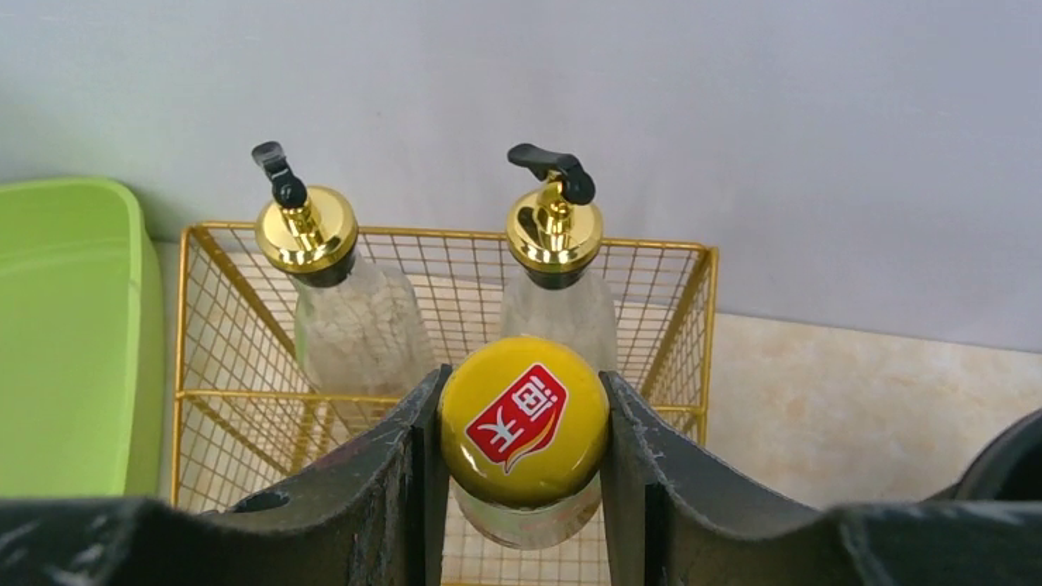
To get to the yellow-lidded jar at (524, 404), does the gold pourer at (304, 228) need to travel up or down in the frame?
down
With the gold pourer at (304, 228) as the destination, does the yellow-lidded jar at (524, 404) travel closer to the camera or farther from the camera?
farther
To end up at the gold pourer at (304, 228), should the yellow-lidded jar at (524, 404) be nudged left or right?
left
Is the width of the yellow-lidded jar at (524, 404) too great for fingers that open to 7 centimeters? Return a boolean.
False
